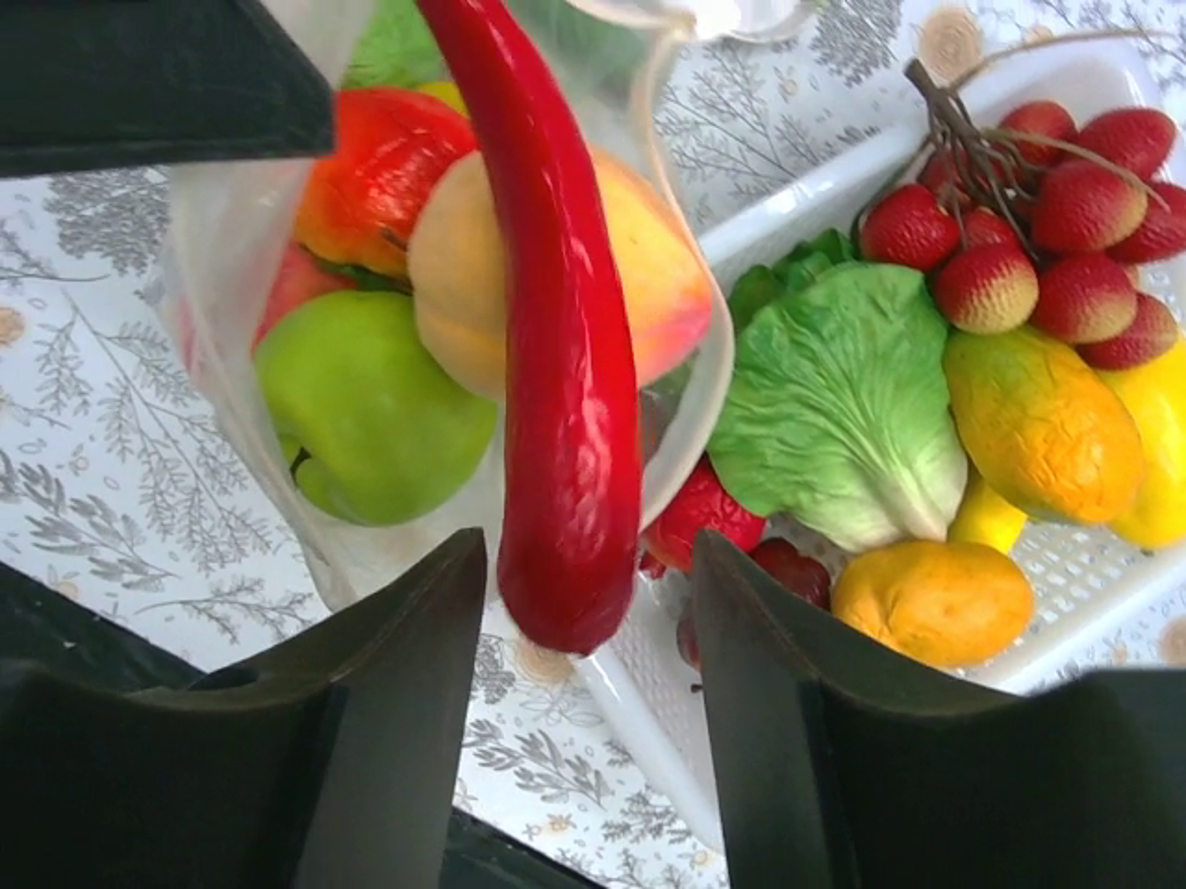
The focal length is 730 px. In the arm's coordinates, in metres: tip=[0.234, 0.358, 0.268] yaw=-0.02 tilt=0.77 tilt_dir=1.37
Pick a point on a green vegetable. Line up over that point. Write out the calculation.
Green vegetable: pixel (834, 436)
Going straight down, the gripper lands at: (587, 546)
Gap right in the picture ≈ 0.139 m
Gap up in the picture ≈ 0.007 m
Picture right, in the arm's axes = (cos(yaw), sin(yaw)) = (cos(-0.02), sin(-0.02)) = (1.000, -0.020)
Picture up, in the arm's axes = (-sin(yaw), cos(yaw)) = (0.020, 1.000)
Move = gap right · picture right + gap up · picture up = 0.139 · (1.000, -0.020) + 0.007 · (0.020, 1.000) = (0.139, 0.004) m
Goal = tip + move = (0.234, 0.358) + (0.139, 0.004) = (0.373, 0.362) m
Length of the move = √(0.139² + 0.004²) = 0.139 m
Lined up to begin with (within 0.02 m)? 0.139 ≥ 0.02, so no
